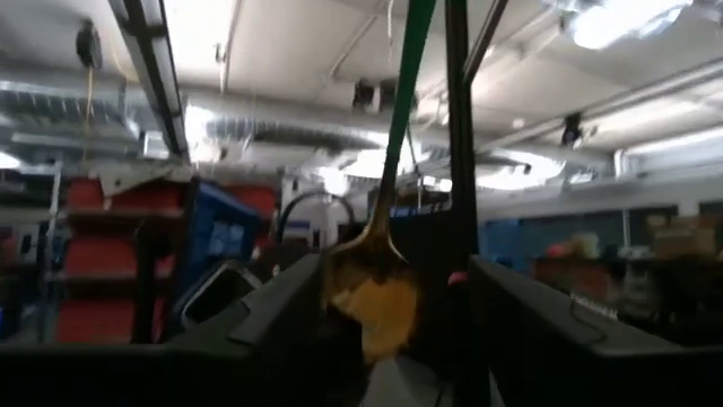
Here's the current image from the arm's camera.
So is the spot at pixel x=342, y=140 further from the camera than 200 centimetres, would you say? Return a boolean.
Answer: true
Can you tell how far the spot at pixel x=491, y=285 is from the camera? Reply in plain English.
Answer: About 9 centimetres from the camera.
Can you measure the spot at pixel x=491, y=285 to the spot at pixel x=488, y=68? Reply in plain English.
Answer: Roughly 396 centimetres.
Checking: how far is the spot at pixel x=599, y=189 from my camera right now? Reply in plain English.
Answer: Its depth is about 535 centimetres.
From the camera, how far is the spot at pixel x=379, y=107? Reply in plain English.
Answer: Roughly 454 centimetres from the viewpoint.
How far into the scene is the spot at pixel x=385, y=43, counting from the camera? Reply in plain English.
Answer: 333 centimetres.
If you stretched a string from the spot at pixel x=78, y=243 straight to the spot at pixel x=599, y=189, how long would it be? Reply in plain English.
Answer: About 606 centimetres, straight-line.
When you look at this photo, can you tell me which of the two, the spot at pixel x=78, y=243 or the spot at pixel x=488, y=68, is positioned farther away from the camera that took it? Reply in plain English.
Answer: The spot at pixel x=488, y=68 is the farther one.
